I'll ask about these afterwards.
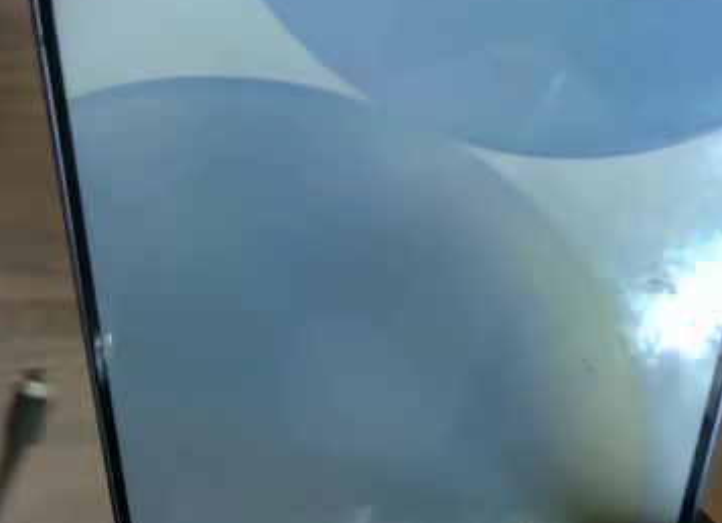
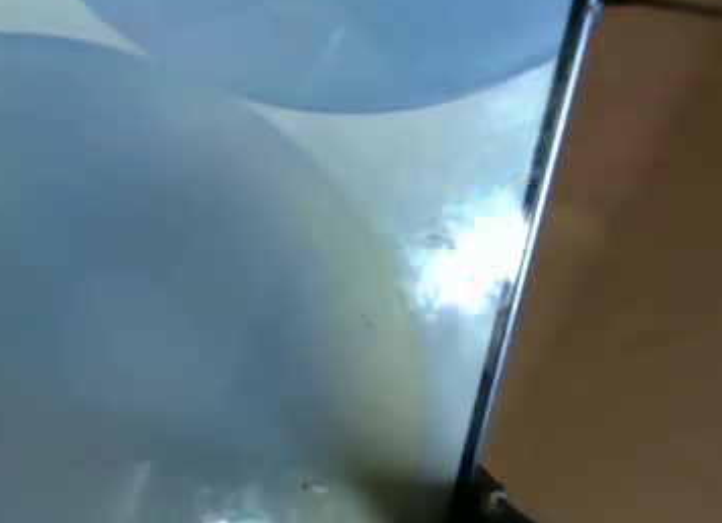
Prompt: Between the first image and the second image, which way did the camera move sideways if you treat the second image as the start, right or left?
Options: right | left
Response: left

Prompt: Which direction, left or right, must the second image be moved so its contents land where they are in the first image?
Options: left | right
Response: right

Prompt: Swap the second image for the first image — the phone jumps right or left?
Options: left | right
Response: right

